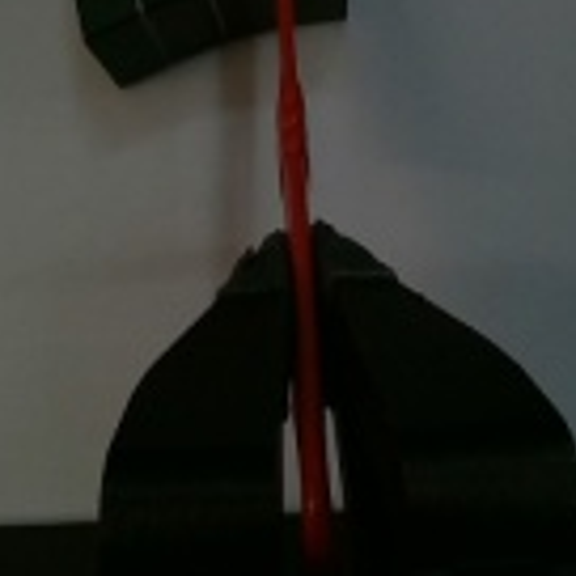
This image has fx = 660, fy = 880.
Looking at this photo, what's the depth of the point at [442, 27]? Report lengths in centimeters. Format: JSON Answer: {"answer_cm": 23.0}
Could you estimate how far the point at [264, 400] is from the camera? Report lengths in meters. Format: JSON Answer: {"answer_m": 0.084}
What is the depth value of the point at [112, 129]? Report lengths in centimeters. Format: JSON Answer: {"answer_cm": 23.8}
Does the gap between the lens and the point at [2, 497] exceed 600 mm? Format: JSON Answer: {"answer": false}
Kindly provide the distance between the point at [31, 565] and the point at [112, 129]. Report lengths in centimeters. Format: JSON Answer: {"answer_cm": 11.5}
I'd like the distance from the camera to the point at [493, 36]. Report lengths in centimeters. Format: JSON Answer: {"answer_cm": 22.8}
